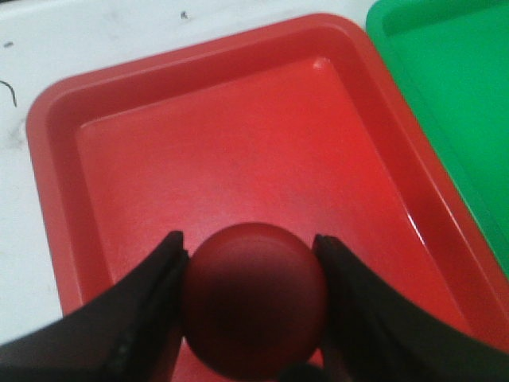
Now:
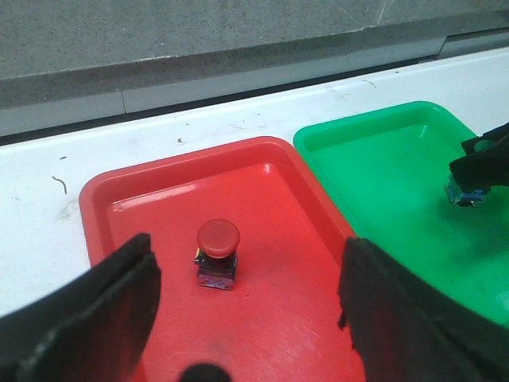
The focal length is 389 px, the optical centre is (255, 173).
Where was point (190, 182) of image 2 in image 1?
[202, 90]
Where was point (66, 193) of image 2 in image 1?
[16, 106]
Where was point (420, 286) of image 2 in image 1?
on the gripper
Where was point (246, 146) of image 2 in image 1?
[288, 29]
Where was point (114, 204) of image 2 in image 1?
[84, 127]
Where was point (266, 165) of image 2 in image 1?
[319, 60]
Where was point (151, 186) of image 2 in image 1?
[141, 97]
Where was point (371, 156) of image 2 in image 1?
[485, 45]
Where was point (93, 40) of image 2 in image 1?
out of view
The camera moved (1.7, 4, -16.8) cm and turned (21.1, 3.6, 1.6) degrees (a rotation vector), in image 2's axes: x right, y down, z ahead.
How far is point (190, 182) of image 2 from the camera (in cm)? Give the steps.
In image 1: (202, 90)
Lens distortion: small
Without the rotation = (202, 90) rotated by (-21.1, -3.6, -1.6) degrees = (177, 237)
Parallax in y = 237 - 182 = 55 px
Pixels from centre = 237 - 173 = 64 px
Depth = (focal length * move down - pixels from centre * move ahead) / parallax = (389 * 4 - 64 * (-16.8)) / 55 = (1556 - (-1075.2)) / 55 = 2631.2 / 55 = 47.8 cm
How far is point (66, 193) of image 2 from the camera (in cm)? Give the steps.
In image 1: (16, 106)
Lens distortion: small
Without the rotation = (16, 106) rotated by (-21.1, -3.6, -1.6) degrees = (-21, 259)
Parallax in x = -21 - 66 = -87 px
Pixels from centre = -21 - 255 = -276 px
Depth = (focal length * move right - pixels from centre * move ahead) / parallax = (389 * 1.7 - (-276) * (-16.8)) / (-87) = (661.3 - 4636.8) / (-87) = -3975.5 / (-87) = 45.7 cm
